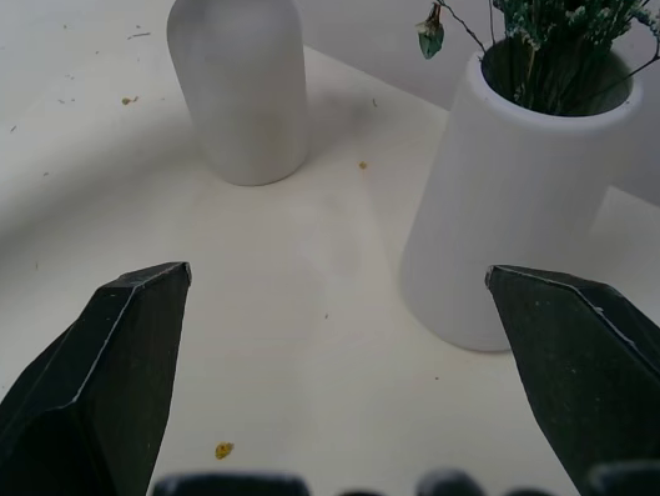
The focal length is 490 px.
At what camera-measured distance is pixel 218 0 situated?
240 mm

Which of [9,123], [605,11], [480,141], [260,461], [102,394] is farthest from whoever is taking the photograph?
[9,123]

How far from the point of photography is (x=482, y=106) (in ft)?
0.57

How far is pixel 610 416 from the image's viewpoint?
0.07 meters

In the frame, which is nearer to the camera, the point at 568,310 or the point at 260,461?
the point at 568,310

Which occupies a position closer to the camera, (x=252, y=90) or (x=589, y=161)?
(x=589, y=161)

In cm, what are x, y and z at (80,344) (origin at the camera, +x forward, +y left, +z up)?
(6.3, 3.3, -1.3)

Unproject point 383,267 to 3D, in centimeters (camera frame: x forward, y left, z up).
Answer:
(29.8, -3.2, -1.2)

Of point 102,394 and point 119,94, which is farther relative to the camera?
point 119,94

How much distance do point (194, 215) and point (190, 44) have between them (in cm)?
10.8

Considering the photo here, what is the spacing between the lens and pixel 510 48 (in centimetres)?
17.3

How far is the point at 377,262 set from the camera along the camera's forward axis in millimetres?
300

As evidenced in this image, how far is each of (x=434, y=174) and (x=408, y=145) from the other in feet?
0.48

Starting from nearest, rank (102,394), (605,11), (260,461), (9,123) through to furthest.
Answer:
(102,394) → (605,11) → (260,461) → (9,123)

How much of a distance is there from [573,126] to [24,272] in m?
0.30

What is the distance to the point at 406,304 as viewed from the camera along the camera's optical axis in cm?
28.3

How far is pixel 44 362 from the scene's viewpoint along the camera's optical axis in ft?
0.20

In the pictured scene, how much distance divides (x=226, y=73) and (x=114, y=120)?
0.16 m

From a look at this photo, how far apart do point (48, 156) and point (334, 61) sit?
241mm

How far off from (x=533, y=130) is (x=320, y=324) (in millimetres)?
155

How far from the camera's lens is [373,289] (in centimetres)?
28.9

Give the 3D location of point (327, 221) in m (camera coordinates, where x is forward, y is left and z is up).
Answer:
(0.319, 0.002, 0.017)

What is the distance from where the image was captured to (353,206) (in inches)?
12.85
